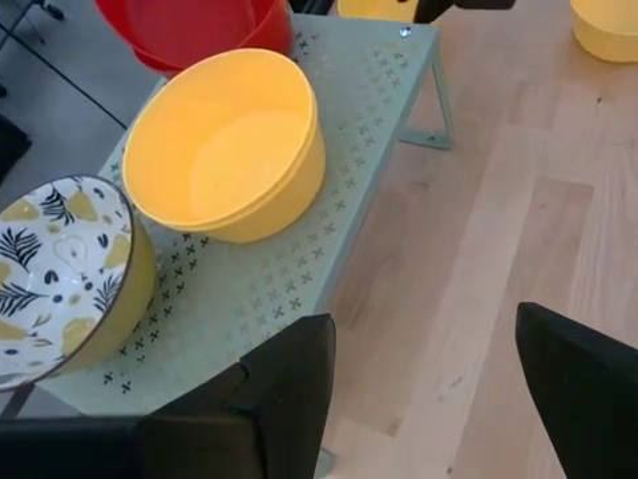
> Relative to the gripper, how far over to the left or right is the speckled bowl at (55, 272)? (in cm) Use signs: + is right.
-21.8
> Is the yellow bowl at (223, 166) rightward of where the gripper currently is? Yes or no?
no
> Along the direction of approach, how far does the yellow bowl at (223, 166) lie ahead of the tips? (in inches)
6.9
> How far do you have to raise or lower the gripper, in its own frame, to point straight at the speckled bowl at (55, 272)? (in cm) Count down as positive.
5.3
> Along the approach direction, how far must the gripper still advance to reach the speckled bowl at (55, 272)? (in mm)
151
